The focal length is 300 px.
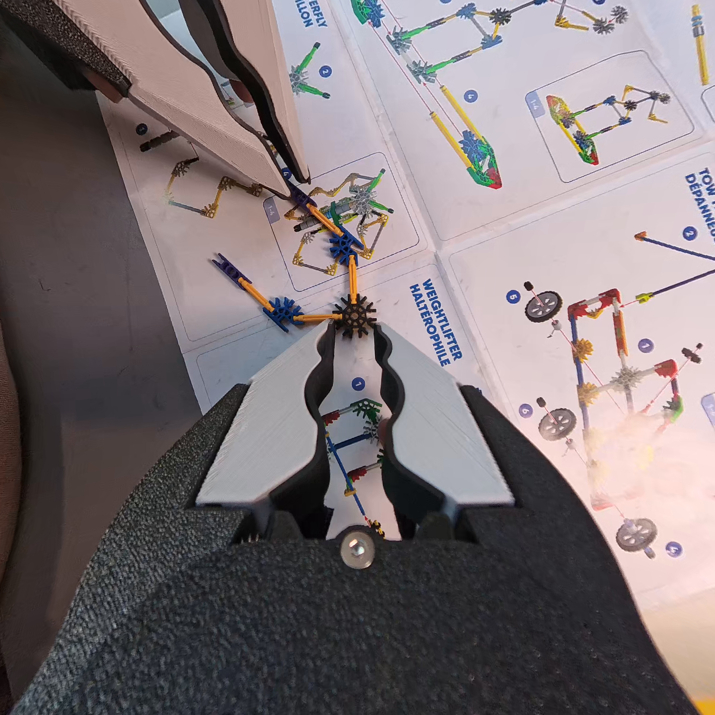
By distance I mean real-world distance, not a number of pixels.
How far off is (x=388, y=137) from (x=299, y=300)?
3.89 inches

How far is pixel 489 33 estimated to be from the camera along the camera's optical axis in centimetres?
15.9

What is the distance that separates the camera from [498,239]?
15.3cm

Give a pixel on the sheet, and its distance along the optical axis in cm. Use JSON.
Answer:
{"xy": [522, 263], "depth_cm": 15.1}

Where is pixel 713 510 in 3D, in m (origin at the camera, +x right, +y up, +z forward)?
(0.163, -0.070, 0.138)

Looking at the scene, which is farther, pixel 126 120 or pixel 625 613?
pixel 126 120

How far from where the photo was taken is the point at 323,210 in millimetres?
160

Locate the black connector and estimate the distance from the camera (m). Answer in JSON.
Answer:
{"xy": [354, 314], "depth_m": 0.154}

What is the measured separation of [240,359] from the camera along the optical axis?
0.158 meters

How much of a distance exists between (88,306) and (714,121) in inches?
13.28

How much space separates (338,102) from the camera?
0.163 meters

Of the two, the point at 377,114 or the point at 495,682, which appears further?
the point at 377,114

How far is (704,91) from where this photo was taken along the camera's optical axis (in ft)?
0.492

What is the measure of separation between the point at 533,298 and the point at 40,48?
209mm

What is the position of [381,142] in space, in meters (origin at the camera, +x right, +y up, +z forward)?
(0.013, 0.115, 0.160)

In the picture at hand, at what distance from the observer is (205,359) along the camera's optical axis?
0.159m

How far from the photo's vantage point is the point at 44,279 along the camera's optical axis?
167 millimetres

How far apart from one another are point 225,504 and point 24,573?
0.632 ft

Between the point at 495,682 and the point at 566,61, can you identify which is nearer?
the point at 495,682
